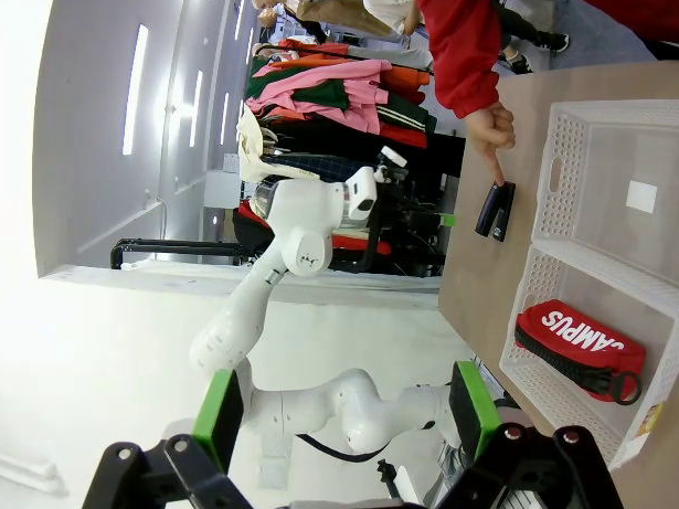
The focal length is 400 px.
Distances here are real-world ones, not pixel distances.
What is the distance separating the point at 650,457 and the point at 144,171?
3.821 metres

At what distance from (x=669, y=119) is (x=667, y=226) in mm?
129

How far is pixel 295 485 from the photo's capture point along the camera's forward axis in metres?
2.032

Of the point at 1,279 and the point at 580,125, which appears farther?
the point at 1,279

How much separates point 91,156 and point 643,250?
279.7 centimetres

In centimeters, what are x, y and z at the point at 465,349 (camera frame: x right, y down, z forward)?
(73.0, 55.0, 220.0)

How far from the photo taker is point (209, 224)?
20.233 feet

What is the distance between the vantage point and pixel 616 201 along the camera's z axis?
457mm

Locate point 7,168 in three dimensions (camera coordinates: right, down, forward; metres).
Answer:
(-1.690, -0.442, 1.493)

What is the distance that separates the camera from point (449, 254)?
1001 mm

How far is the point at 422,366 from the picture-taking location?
2.173 meters

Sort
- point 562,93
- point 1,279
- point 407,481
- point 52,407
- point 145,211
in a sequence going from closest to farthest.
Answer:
point 562,93
point 407,481
point 1,279
point 52,407
point 145,211

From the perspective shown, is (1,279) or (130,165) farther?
(130,165)

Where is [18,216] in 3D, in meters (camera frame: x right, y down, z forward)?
(-1.629, -0.194, 1.554)

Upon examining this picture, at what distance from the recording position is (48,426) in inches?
69.23

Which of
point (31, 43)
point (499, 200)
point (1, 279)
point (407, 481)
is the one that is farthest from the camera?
point (1, 279)

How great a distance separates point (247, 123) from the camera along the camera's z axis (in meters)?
1.878

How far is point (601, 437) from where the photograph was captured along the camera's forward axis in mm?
404

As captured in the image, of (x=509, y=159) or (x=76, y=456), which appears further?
(x=76, y=456)

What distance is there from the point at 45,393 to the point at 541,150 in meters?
2.487

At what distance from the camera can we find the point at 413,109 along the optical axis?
72.24 inches

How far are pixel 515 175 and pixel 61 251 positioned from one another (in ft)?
7.598

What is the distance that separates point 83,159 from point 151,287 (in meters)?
1.113
